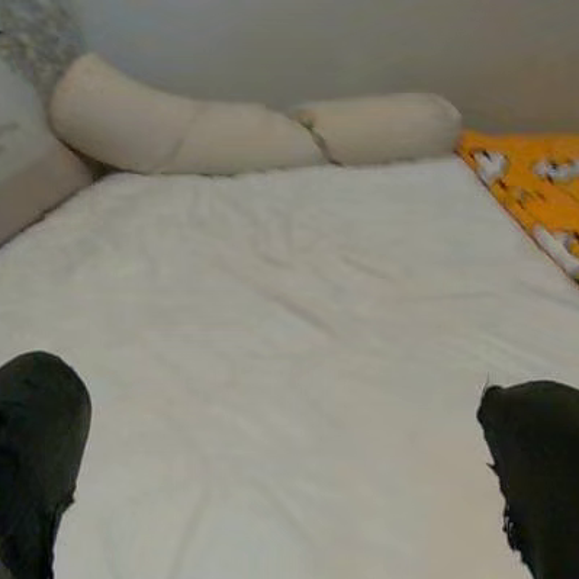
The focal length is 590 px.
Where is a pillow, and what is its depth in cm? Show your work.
Position in the image: (385, 129)
Endpoints: (314, 136), (460, 121)
Size in pixels = √((460 − 314)² + (136 − 121)²) = 147 px
Physical size ≈ 25.5 cm
Distance = focal length × physical size ÷ size in pixels = 590 × 25.5 ÷ 147 = 102.3 cm
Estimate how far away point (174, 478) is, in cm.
40.6
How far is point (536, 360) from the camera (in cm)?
49.1
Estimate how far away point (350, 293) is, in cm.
62.6
